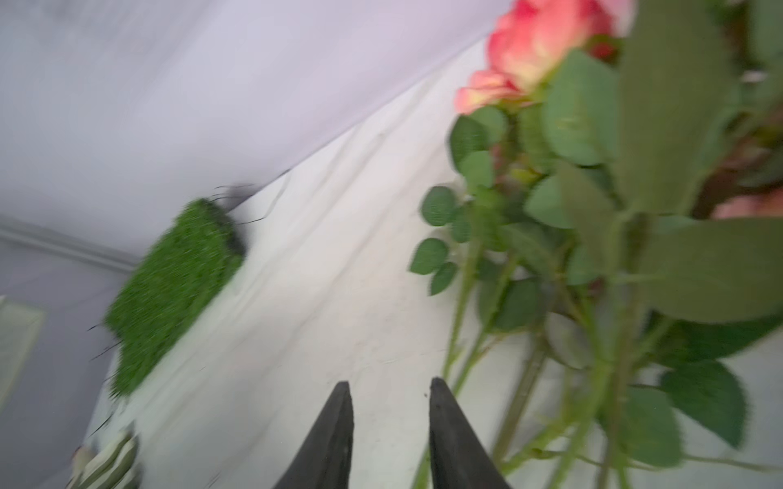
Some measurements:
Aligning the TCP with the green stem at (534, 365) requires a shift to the right.
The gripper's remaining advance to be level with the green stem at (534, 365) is 2.8 in.
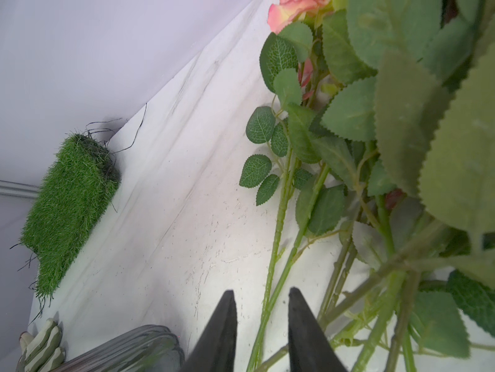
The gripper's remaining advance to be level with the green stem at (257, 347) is 1.6 in.
